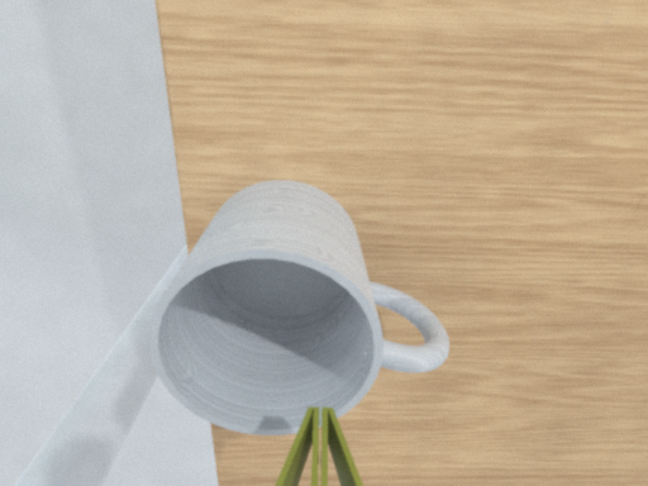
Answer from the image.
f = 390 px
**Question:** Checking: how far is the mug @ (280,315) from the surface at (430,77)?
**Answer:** 5.3 inches

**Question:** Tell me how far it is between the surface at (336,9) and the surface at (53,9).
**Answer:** 42.2 inches

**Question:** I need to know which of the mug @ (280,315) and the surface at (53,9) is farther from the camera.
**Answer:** the surface at (53,9)

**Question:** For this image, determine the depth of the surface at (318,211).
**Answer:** 6.1 inches

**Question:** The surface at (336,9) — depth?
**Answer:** 6.0 inches

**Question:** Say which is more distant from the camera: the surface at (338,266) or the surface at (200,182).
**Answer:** the surface at (200,182)

